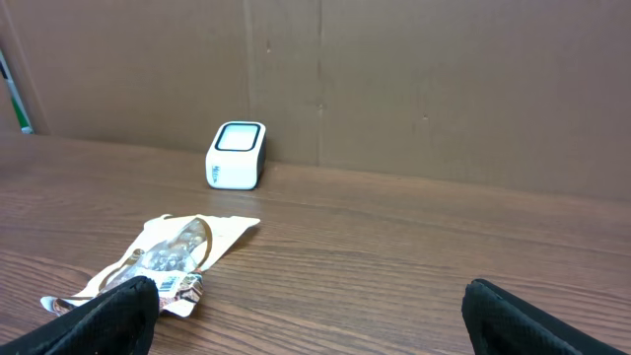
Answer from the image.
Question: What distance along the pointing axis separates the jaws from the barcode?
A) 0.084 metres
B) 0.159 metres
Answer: B

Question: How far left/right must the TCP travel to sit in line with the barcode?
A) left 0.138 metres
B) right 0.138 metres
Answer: A

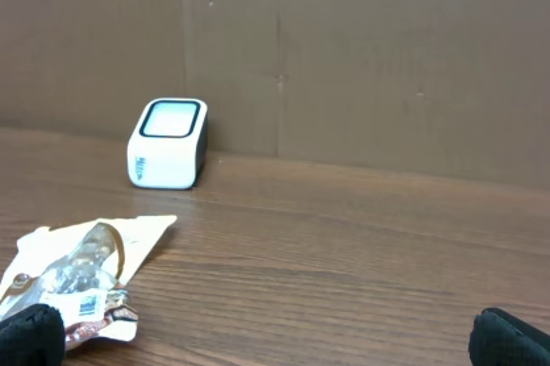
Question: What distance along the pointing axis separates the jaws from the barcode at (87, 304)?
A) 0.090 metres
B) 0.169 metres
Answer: B

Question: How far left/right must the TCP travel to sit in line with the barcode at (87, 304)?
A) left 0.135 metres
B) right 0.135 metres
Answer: A

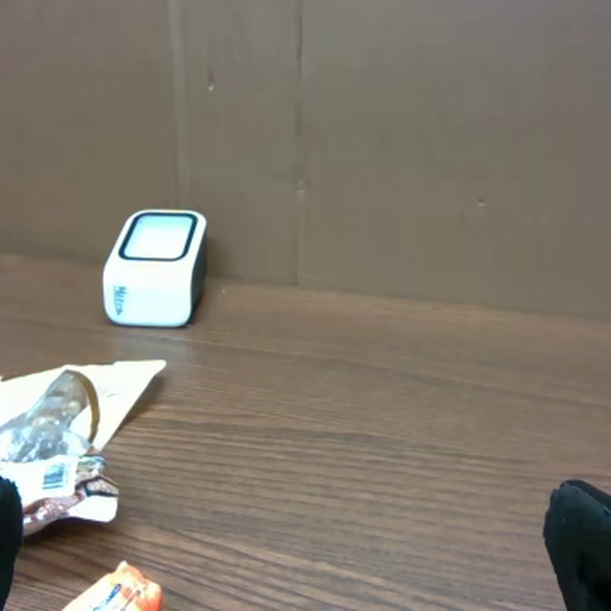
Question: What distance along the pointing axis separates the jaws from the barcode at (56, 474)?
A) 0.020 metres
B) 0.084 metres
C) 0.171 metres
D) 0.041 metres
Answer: C

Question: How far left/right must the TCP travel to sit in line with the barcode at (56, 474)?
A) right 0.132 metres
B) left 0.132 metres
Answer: B

